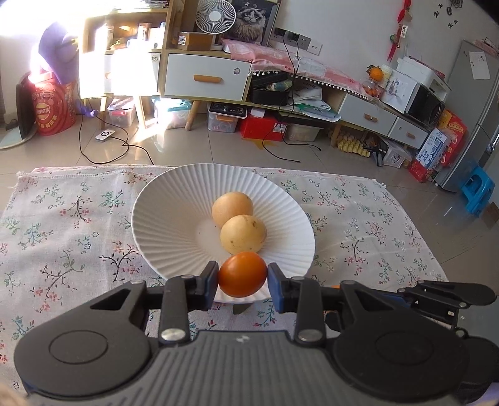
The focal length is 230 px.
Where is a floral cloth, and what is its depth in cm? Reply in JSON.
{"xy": [68, 248], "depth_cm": 21.7}
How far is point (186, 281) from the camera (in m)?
0.105
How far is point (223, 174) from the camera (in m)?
0.331
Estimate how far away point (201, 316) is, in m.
0.219
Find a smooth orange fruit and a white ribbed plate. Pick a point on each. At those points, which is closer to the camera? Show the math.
Smooth orange fruit: pixel (243, 274), depth: about 14.0 cm
White ribbed plate: pixel (175, 233), depth: about 25.7 cm
Comparison: 14.0 < 25.7
Closer to the camera: smooth orange fruit
